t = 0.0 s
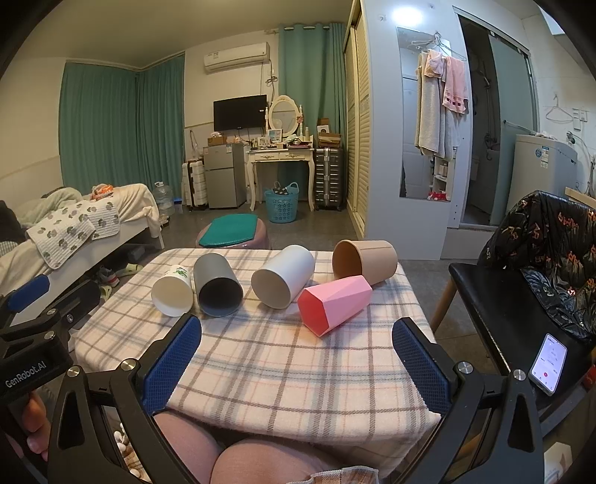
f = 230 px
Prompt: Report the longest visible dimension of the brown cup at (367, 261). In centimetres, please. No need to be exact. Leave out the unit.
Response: 12

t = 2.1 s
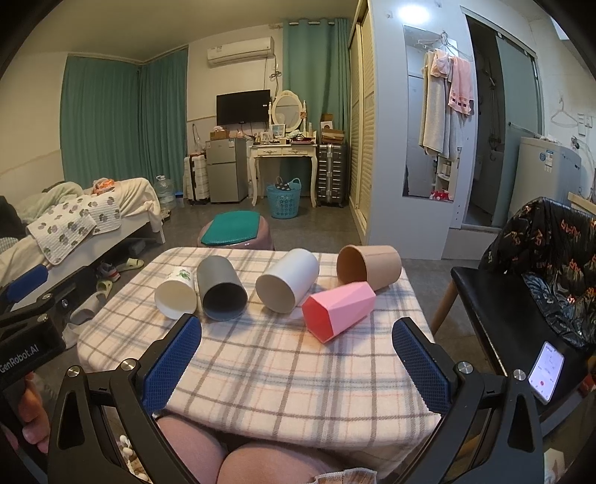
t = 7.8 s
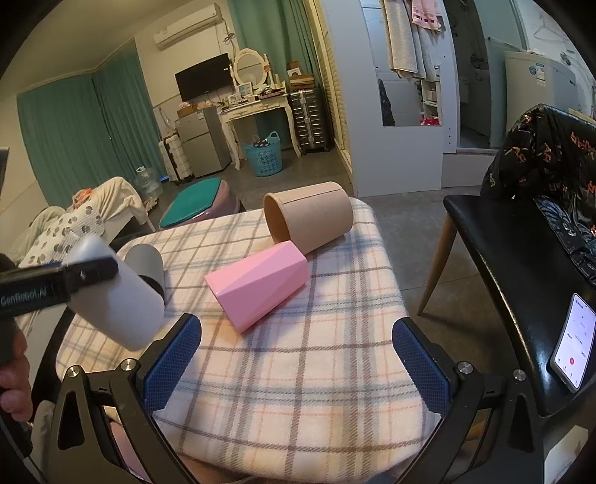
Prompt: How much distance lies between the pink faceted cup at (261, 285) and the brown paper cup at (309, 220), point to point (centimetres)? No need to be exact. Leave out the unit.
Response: 9

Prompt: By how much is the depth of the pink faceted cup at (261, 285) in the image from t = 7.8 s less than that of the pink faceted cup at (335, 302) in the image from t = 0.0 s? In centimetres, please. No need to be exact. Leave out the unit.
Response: 7

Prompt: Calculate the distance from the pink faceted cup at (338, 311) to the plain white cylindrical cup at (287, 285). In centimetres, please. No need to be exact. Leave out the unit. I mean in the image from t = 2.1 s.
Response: 8

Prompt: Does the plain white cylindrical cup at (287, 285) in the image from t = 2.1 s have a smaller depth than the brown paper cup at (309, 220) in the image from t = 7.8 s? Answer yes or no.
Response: No.

